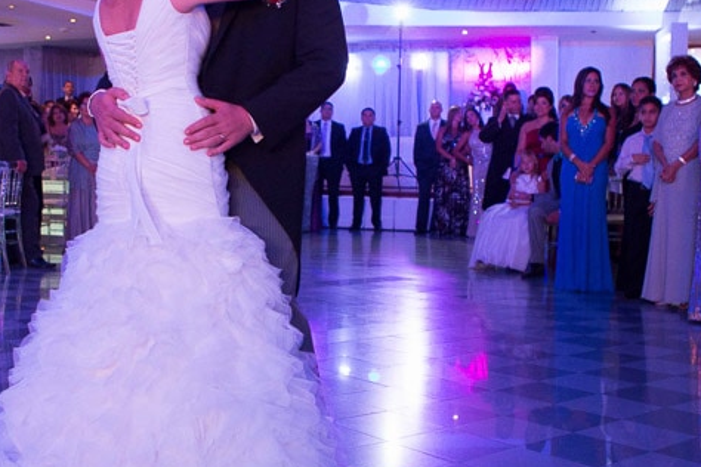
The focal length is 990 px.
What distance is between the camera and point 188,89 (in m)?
2.22

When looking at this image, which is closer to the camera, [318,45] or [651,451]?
[318,45]

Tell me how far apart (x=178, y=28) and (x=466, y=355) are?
3.11m

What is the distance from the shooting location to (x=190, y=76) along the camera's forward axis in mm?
2225

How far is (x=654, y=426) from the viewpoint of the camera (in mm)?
3598

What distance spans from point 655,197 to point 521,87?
1441cm

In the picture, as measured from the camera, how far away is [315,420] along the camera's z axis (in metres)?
2.14

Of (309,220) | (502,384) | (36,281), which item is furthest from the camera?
(309,220)

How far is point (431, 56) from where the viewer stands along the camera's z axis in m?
21.5

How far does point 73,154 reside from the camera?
8.49 meters

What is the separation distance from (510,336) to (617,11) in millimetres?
14090

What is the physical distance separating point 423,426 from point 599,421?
0.66 meters

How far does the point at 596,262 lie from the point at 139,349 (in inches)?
240

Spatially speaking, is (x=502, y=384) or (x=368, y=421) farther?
(x=502, y=384)

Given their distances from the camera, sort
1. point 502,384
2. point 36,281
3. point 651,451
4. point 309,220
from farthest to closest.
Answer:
point 309,220
point 36,281
point 502,384
point 651,451

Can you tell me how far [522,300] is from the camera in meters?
7.15

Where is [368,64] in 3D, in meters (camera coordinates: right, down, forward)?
(0.40, -3.74, 21.88)

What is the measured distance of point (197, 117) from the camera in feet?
7.24

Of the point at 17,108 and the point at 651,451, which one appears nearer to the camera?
the point at 651,451

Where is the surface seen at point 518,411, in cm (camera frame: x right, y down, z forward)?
(63, 67, 379)

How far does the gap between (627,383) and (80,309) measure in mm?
2822

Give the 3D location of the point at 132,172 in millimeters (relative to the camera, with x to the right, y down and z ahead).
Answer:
(-493, -139, 2224)

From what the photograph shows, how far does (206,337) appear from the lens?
6.94ft
